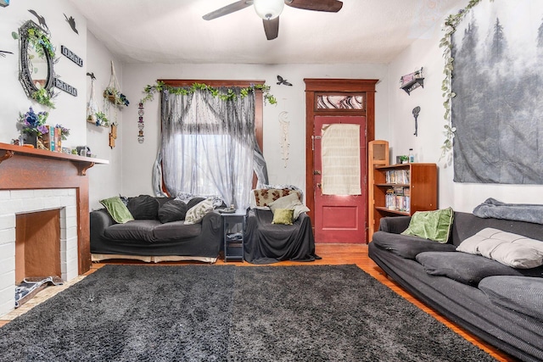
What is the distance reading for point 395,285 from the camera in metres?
2.79

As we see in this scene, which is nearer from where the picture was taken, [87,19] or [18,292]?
[18,292]

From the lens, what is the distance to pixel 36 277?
9.06 ft

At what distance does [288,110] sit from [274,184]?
1247 millimetres

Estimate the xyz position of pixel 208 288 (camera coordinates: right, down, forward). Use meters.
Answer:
(-0.58, 1.00, 2.60)

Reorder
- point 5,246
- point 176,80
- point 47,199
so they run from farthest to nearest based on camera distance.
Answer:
point 176,80, point 47,199, point 5,246

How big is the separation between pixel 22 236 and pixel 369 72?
515 centimetres

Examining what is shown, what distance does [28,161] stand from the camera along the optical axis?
2.38m

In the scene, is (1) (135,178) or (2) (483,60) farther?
(1) (135,178)

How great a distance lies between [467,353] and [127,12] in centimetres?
434

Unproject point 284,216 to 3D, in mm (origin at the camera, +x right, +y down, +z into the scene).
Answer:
(174, 473, 3732)

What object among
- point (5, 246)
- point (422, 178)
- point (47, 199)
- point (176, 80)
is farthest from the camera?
point (176, 80)

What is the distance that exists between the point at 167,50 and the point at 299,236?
3.30 meters

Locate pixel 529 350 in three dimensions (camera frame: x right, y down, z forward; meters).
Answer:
(1.30, 0.86, 1.42)

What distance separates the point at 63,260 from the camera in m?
2.84

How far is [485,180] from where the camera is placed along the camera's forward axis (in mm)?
2648

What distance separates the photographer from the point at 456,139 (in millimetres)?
3033

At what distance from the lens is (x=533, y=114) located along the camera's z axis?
7.18ft

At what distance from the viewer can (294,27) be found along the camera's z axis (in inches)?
139

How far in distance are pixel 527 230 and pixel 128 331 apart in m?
2.88

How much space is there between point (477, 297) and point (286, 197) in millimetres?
2656

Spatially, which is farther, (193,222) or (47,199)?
(193,222)

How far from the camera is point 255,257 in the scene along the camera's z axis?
3580 mm
